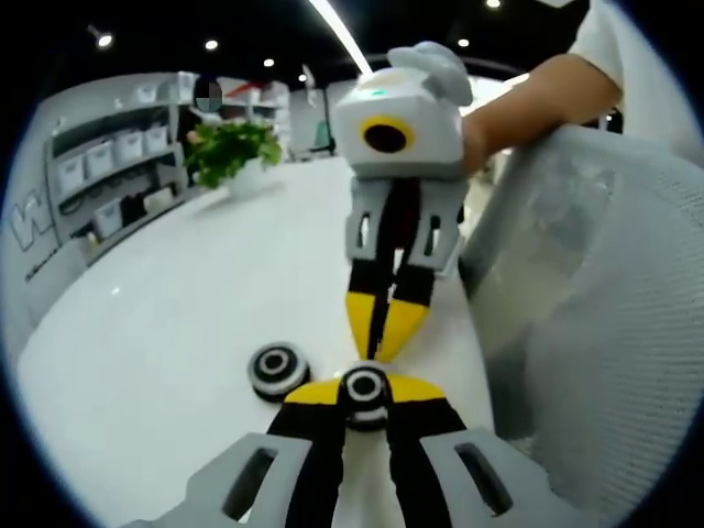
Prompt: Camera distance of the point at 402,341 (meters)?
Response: 0.138 m

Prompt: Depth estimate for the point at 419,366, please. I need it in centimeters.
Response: 14.9 cm

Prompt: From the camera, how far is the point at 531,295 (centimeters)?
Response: 16.5 cm

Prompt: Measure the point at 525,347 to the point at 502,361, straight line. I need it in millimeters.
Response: 25 mm

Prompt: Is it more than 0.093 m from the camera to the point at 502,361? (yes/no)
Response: yes

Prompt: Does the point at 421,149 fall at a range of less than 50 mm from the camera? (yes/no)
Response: no

